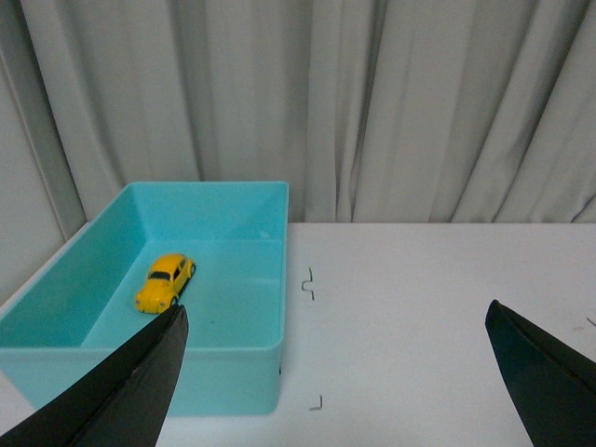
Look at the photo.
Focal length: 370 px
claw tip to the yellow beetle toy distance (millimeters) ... 383
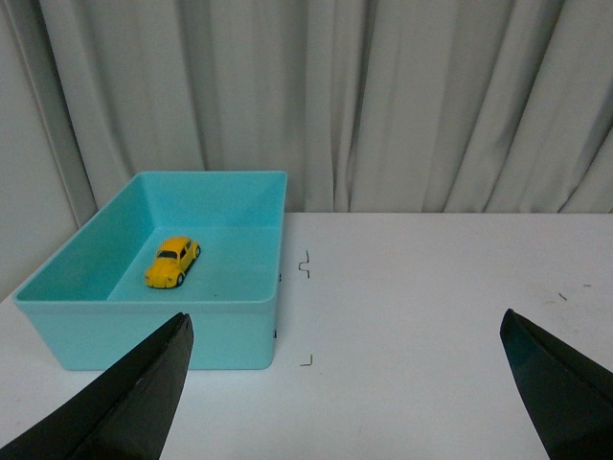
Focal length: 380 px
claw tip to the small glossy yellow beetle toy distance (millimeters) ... 428
